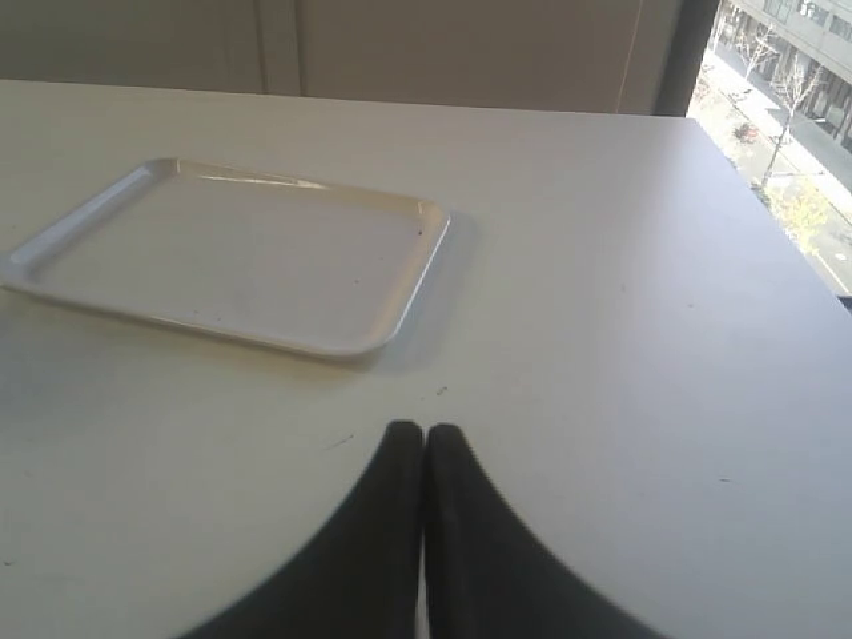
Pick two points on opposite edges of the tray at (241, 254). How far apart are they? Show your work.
True span ≈ 26.1 cm
Edge pixels: (51, 226), (420, 286)
Apparent span = √((420 − 51)² + (286 − 226)²) = 374 px
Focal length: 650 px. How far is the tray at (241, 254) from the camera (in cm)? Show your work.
Distance from the camera = focal length × true span / apparent span = 650 × 26.1 / 374 = 45.4 cm
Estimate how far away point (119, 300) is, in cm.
40.0
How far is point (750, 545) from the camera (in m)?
0.28
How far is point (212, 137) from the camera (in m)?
0.60
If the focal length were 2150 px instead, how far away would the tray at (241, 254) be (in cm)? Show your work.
Distance from the camera = focal length × true span / apparent span = 2150 × 26.1 / 374 = 150.0 cm
